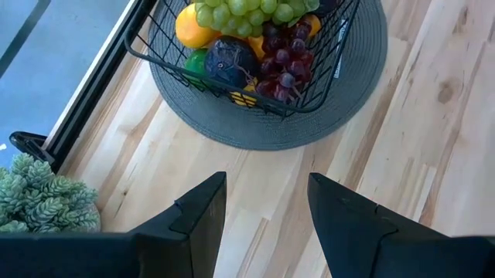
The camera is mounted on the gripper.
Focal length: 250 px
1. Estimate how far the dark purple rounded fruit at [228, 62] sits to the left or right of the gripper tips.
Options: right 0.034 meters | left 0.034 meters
left 0.034 meters
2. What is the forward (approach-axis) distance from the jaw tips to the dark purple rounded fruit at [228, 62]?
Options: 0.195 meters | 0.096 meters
0.195 meters
